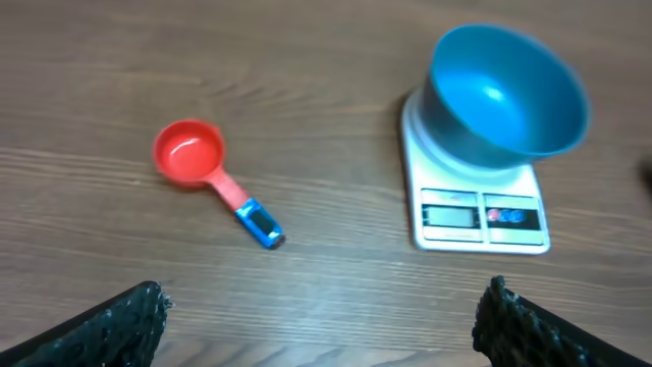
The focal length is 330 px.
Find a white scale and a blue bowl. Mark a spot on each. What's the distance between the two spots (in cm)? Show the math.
White scale: at (476, 204), depth ≈ 35.6 cm
Blue bowl: at (505, 107), depth ≈ 40.3 cm
Offset in the image plane ≈ 12.9 cm
Depth offset = 40.3 - 35.6 = 4.7 cm
Total distance = √(offset in the image plane² + depth offset²) = √(12.9² + 4.7²) = 13.7 cm
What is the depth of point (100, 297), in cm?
27.4
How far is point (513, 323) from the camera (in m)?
0.081
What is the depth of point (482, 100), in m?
0.406
